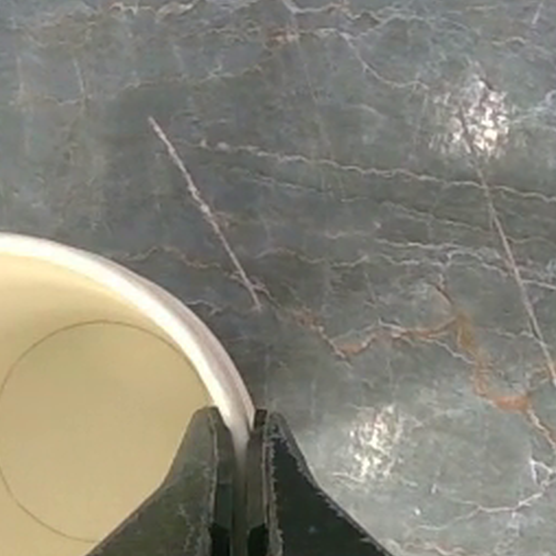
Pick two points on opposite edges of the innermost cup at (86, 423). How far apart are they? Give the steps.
Actual size ≈ 5.1 cm
Opposite edges: (33, 517), (140, 329)
Size in pixels = √((140 - 33)² + (517 - 329)²) = 216 px
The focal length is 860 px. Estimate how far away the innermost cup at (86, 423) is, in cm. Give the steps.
Depth = focal length · actual size / size in pixels = 860 · 5.1 / 216 = 20.3 cm
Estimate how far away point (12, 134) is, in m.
0.299
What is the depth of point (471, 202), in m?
0.225
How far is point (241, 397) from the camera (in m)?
0.139
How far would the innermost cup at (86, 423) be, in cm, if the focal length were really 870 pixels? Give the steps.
Depth = focal length · actual size / size in pixels = 870 · 5.1 / 216 = 20.5 cm
